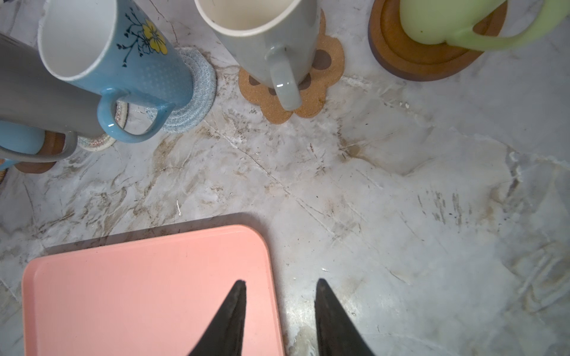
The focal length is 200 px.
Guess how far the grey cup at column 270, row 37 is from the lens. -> Approx. 12.2 centimeters
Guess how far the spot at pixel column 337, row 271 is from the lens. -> Approx. 20.2 centimeters
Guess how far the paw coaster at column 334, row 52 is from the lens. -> Approx. 20.9 centimeters
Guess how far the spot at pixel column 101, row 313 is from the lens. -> Approx. 26.8 centimeters
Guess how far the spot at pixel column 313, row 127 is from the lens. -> Approx. 21.6 centimeters
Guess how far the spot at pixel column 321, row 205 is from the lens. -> Approx. 21.0 centimeters
